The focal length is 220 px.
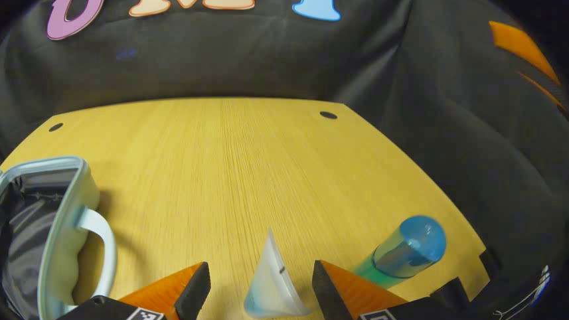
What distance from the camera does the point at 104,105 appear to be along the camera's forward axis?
1.559 ft

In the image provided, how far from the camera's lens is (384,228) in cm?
27.7

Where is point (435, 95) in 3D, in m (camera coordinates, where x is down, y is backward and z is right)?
(-0.268, -0.569, 0.525)

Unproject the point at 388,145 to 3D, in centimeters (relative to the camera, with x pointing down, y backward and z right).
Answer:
(-4.8, -51.9, 27.6)

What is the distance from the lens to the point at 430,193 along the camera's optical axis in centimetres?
38.0

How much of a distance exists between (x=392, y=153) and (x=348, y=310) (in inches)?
19.35

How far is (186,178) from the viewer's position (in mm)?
287

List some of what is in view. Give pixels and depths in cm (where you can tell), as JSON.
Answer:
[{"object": "small white tube", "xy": [271, 281]}, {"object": "blue cap", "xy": [404, 254]}, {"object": "tabletop", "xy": [238, 161], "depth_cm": 34.2}]

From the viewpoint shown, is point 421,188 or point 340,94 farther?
point 340,94

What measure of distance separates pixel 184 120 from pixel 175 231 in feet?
1.067

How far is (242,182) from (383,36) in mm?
759

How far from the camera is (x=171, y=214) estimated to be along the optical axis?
0.227 m

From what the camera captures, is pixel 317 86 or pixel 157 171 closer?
pixel 157 171

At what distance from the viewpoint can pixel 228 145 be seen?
0.381 metres

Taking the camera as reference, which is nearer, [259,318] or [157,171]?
[259,318]

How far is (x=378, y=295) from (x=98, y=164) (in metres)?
0.432

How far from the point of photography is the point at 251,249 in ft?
0.691

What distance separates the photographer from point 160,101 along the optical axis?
0.535m
